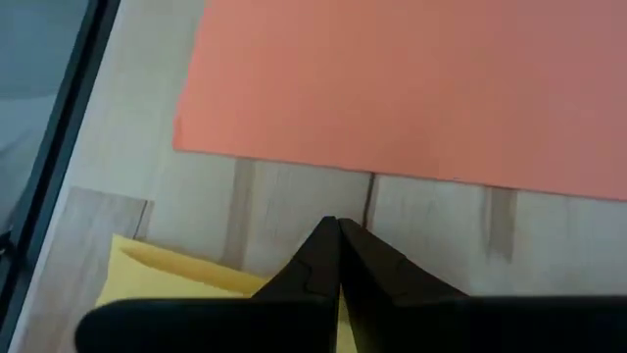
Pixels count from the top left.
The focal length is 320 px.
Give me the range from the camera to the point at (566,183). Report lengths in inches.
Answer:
roughly 3.9 in
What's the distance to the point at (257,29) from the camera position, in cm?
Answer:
roughly 13.3 cm
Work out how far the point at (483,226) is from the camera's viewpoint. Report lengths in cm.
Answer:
roughly 10.1 cm
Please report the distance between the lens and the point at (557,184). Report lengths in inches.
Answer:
roughly 3.9 in
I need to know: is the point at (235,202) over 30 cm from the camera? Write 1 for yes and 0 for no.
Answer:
0
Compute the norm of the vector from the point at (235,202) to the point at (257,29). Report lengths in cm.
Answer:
roughly 7.3 cm
